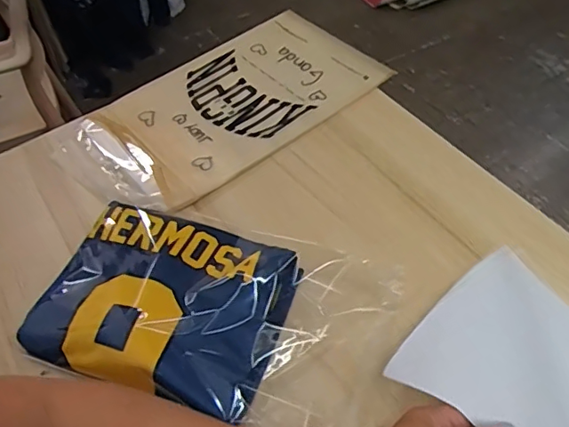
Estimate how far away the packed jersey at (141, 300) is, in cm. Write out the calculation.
Edges: (42, 294), (268, 366)
Actual size ~ 23.8 cm
Apparent size = sqrt((268 - 42)**2 + (366 - 294)**2) = 237 px
Focal length ~ 530 px
Distance = focal length * actual size / apparent size = 530 * 23.8 / 237 = 53.2 cm
